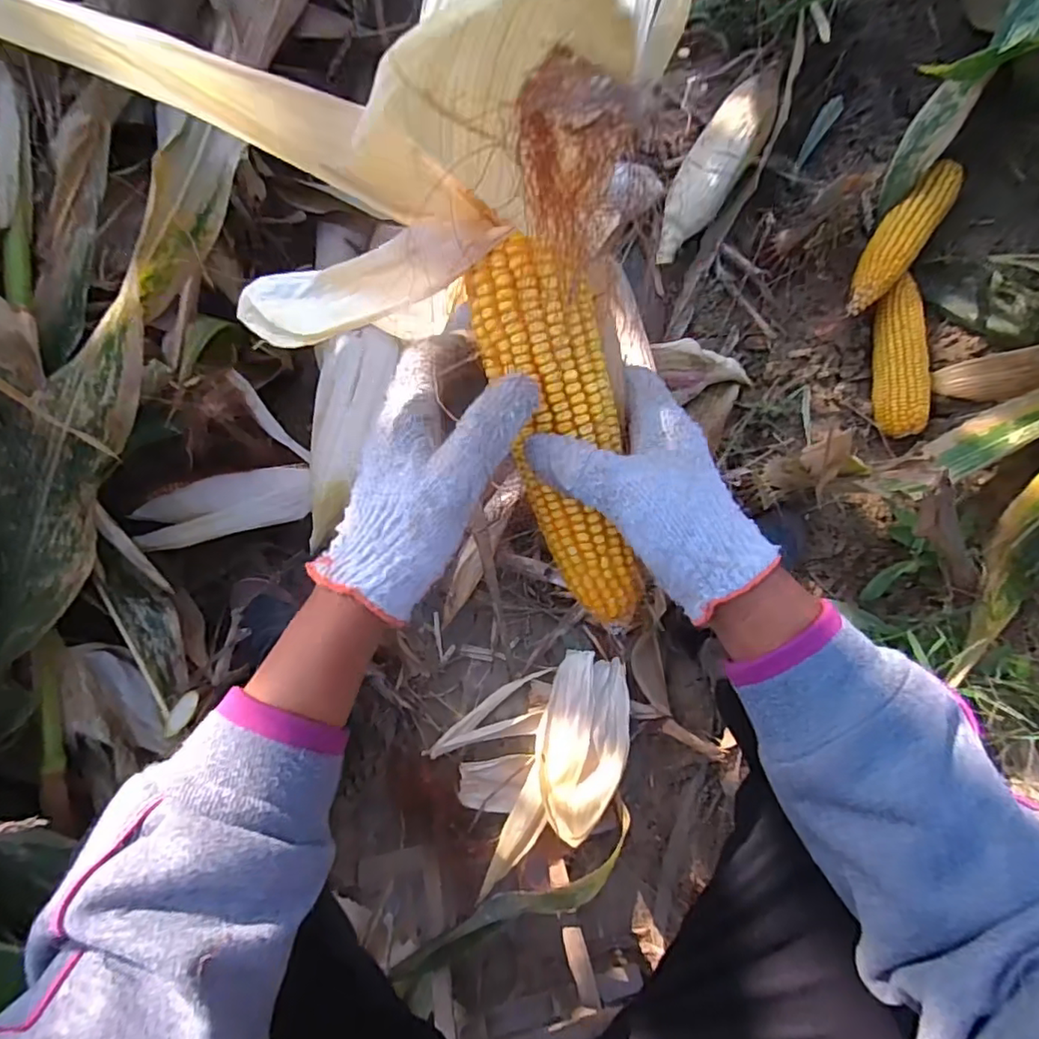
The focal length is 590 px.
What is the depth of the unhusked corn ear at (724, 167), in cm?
73.3
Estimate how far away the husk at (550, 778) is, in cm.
69.1
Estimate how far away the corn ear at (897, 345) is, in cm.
73.9
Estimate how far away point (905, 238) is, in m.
0.698
